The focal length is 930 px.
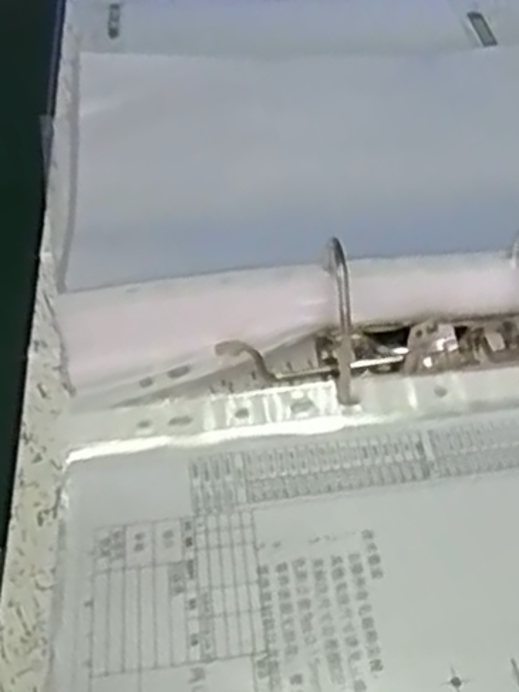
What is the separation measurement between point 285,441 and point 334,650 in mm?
88

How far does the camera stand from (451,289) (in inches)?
15.36

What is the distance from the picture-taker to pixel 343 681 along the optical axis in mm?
302

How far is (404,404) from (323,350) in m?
0.06

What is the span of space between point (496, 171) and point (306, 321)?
0.553ft

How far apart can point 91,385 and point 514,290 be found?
18.4 centimetres

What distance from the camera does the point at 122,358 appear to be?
390 mm

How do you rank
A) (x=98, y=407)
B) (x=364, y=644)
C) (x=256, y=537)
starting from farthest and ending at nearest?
1. (x=98, y=407)
2. (x=256, y=537)
3. (x=364, y=644)

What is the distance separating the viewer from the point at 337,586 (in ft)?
1.07

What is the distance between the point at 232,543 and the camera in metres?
0.34

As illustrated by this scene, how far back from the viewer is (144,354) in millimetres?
390

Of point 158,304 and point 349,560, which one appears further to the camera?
point 158,304

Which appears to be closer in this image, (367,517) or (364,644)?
(364,644)

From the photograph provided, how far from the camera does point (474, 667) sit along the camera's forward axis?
30.2 cm

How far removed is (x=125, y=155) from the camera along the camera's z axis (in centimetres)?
48.7

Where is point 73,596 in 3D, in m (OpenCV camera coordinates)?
(-0.064, 0.087, 0.330)

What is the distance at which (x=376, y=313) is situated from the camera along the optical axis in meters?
0.39

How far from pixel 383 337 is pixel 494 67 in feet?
0.76

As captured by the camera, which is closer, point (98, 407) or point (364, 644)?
point (364, 644)

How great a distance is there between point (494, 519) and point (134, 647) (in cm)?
13.6

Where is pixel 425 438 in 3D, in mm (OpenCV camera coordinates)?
(66, 37, 366)

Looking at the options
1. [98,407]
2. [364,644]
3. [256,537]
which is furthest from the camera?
[98,407]

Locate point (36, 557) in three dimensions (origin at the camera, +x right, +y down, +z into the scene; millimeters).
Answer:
(-80, 76, 345)
